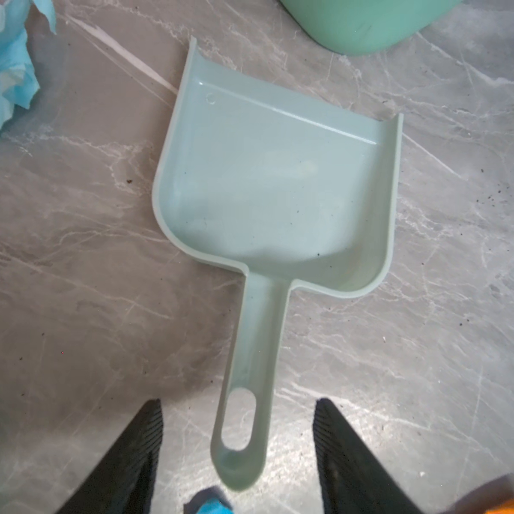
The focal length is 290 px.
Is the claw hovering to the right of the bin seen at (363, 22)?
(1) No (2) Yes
(1)
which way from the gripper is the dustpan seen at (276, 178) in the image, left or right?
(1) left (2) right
(2)
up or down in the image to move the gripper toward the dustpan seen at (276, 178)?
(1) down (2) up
(2)
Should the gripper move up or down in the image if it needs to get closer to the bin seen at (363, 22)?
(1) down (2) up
(2)
